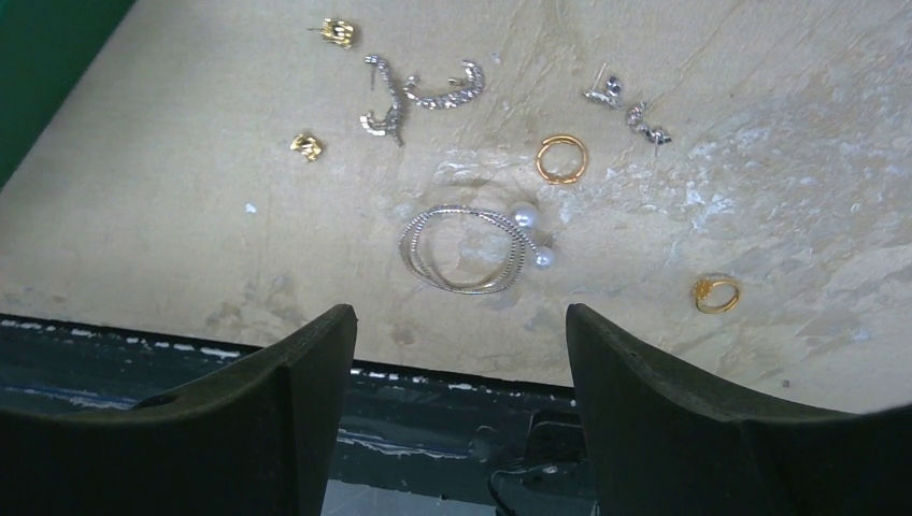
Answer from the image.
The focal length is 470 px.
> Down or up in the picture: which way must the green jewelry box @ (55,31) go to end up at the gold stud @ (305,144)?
down
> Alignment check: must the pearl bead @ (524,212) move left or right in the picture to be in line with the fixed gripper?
left
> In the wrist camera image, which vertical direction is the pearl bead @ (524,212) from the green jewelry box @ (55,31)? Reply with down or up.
down
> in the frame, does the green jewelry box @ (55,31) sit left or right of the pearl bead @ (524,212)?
left
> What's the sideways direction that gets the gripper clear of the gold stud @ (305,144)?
right
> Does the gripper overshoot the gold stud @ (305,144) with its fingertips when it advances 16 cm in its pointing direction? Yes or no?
yes
